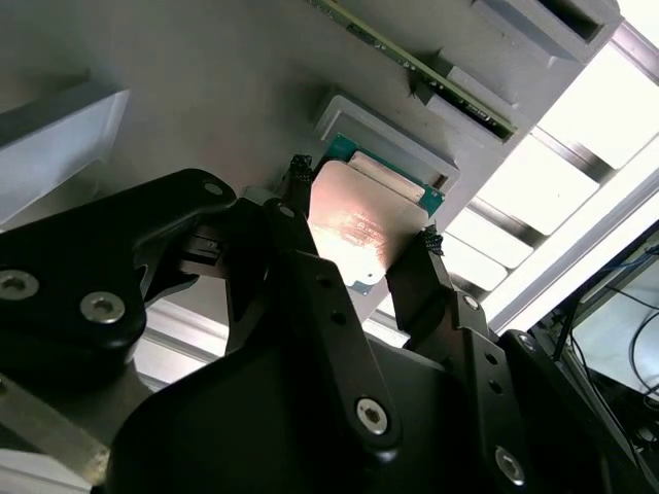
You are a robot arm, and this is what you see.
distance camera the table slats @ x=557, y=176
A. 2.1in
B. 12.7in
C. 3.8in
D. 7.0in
D. 7.0in
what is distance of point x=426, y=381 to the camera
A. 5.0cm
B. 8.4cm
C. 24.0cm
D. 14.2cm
B. 8.4cm
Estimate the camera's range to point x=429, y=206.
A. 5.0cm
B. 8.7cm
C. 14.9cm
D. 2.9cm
C. 14.9cm
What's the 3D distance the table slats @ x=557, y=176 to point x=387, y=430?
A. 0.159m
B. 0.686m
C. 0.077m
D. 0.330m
A. 0.159m
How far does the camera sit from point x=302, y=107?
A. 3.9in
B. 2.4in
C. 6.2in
C. 6.2in
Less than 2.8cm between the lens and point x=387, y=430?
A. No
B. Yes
A. No
